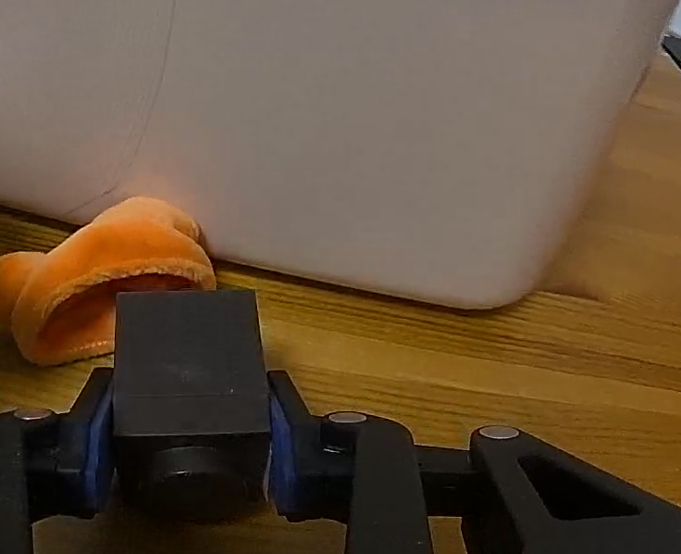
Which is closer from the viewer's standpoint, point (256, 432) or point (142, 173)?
point (256, 432)

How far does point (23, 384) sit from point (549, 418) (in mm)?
157

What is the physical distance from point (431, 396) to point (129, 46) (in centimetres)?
13.1

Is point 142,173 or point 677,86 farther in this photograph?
point 677,86

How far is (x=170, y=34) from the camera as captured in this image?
157 millimetres

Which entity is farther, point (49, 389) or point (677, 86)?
point (677, 86)

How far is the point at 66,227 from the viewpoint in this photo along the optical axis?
8.79 inches

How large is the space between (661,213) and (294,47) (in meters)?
0.224

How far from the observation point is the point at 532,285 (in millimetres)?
224

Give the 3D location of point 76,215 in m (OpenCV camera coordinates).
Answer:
(-0.084, -0.019, 0.208)

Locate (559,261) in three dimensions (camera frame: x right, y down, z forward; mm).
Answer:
(87, -5, 263)

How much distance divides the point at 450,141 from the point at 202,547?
11.7 centimetres

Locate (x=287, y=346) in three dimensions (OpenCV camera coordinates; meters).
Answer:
(-0.016, 0.021, 0.208)

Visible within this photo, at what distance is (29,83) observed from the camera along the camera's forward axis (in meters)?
0.173

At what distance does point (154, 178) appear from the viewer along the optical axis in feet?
0.628

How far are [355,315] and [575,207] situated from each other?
0.077 m

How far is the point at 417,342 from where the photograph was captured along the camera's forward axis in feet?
0.720

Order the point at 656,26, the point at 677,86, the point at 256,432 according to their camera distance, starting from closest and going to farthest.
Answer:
the point at 256,432
the point at 656,26
the point at 677,86

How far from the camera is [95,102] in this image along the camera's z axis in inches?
6.86

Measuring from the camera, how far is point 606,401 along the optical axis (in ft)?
0.708

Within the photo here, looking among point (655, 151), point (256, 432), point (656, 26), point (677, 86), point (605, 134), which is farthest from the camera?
point (677, 86)

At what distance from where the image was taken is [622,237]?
0.932 ft
